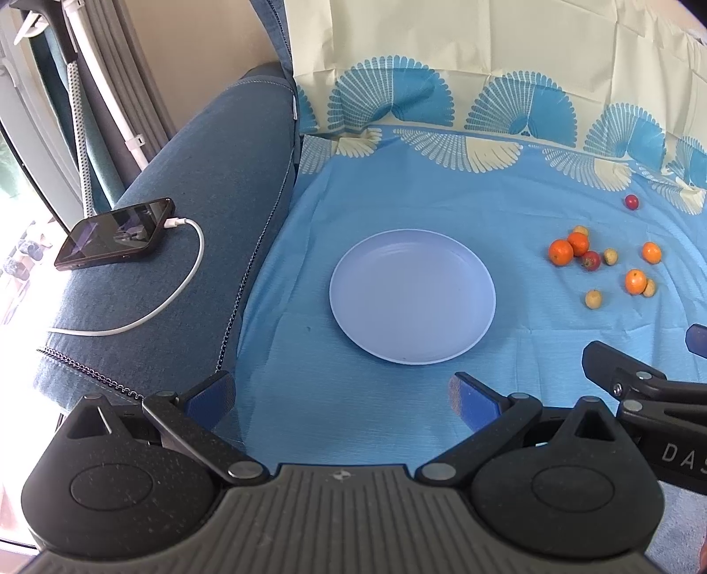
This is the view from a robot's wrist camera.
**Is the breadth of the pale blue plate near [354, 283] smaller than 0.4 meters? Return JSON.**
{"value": true}

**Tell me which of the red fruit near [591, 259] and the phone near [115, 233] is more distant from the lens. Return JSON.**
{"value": "red fruit"}

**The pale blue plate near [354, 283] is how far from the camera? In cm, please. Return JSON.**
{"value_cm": 39.7}

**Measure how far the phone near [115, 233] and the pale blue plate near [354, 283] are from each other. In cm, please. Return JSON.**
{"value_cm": 27.8}

